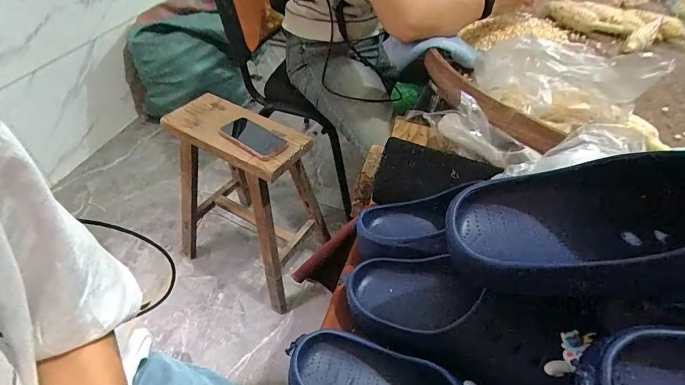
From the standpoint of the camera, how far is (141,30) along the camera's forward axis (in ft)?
5.659

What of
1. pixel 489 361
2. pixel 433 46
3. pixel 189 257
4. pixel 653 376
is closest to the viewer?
pixel 653 376

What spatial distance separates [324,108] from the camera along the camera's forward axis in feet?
3.413

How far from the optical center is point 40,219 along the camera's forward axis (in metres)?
0.254

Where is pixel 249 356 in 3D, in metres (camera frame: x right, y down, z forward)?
(-0.255, 0.451, 1.016)

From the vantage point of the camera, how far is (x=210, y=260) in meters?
1.258

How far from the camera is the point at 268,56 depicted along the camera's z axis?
2565mm

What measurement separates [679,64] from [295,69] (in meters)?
0.970

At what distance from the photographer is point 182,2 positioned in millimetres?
1882

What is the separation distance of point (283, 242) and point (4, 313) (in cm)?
86.8

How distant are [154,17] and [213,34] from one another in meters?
0.329

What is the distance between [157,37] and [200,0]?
337 mm

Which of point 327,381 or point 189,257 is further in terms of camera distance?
point 189,257

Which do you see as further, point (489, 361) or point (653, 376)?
point (489, 361)

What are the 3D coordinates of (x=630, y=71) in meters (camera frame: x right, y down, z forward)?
(0.432, -0.181, 0.554)

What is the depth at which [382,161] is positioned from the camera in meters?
0.588

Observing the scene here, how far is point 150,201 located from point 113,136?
1.687 ft

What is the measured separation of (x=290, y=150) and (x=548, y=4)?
0.839 m

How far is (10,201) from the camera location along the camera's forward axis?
0.234 meters

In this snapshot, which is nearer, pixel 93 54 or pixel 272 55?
pixel 93 54

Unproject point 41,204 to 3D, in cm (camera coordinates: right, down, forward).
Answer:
(-20.2, 0.8, 24.7)

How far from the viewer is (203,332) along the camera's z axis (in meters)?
1.068

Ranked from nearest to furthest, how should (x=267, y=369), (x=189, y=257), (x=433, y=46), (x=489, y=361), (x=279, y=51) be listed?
(x=489, y=361) < (x=433, y=46) < (x=267, y=369) < (x=189, y=257) < (x=279, y=51)
